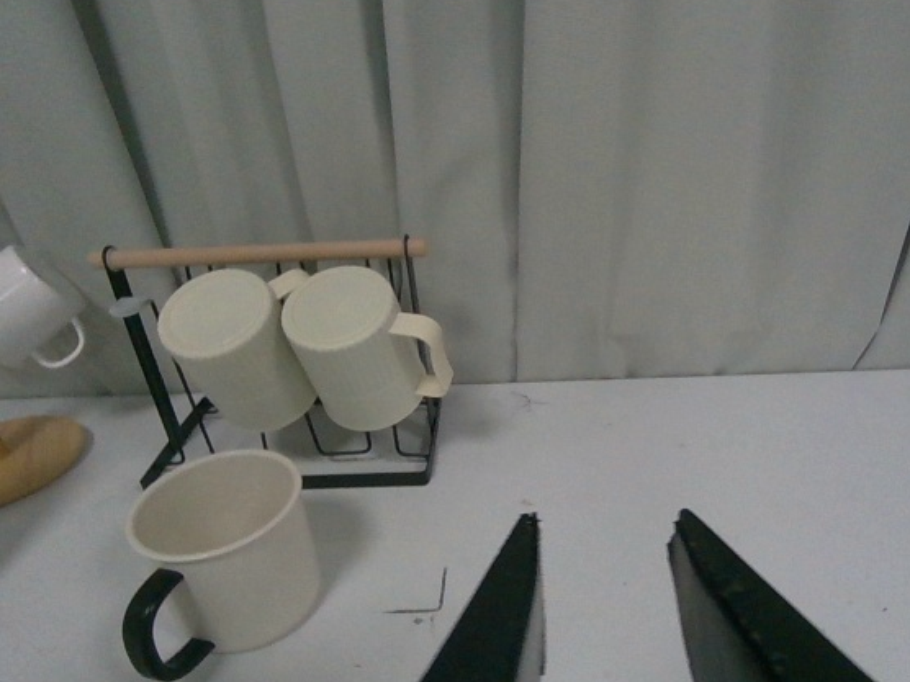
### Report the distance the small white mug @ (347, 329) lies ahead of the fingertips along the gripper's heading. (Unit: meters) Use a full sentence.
Moving straight along its axis, the tool tip reaches the level of the small white mug @ (347, 329) after 0.297 m.

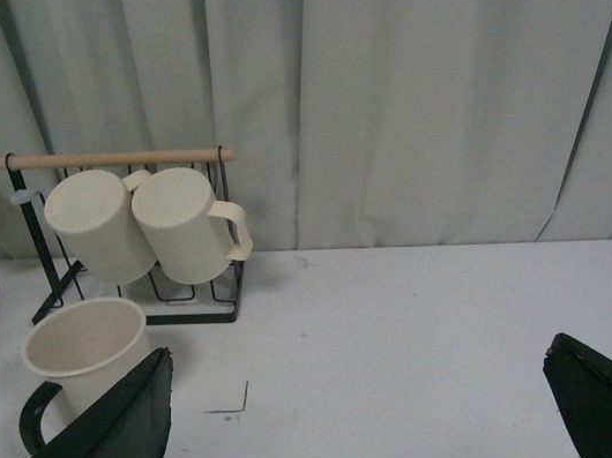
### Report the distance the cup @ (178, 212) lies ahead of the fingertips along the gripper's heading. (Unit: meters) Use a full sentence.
Moving straight along its axis, the tool tip reaches the level of the cup @ (178, 212) after 0.296 m.

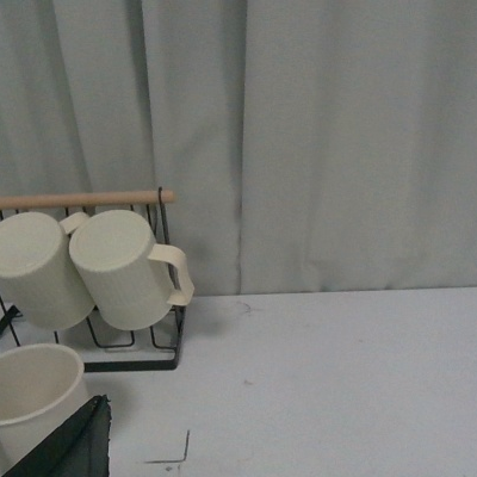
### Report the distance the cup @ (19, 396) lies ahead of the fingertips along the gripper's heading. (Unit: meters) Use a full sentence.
Moving straight along its axis, the tool tip reaches the level of the cup @ (19, 396) after 0.238 m.

